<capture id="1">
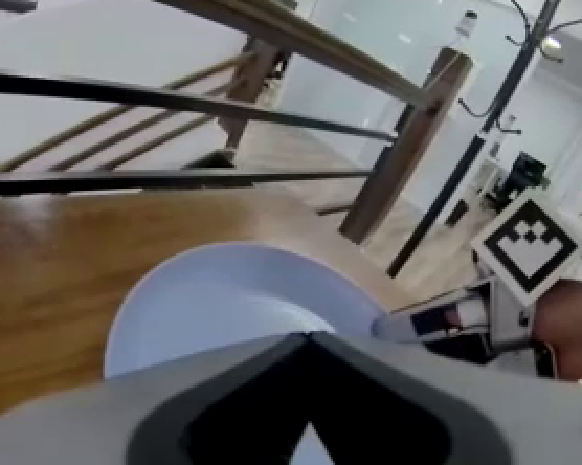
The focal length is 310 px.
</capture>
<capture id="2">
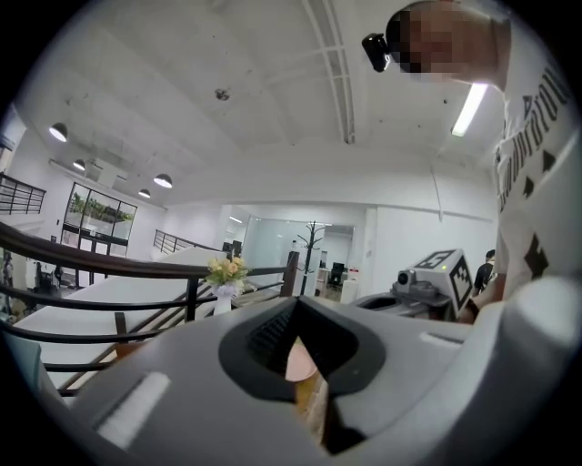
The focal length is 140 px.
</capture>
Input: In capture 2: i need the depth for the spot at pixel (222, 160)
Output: 3.58 metres
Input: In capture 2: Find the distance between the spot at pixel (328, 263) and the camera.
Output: 5.93 metres
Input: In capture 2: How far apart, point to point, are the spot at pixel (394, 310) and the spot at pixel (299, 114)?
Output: 2.94 metres
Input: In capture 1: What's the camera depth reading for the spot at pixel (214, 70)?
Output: 1.99 metres
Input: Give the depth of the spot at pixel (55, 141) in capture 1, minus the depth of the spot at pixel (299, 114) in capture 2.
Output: -0.48 metres
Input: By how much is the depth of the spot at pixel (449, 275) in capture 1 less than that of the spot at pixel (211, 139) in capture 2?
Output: 0.53 metres
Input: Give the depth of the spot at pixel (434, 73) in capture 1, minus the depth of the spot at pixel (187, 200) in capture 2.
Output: -2.51 metres
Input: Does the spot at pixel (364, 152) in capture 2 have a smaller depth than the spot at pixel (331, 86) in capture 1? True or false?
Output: True
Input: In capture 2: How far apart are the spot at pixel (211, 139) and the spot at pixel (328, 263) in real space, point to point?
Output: 6.13 metres
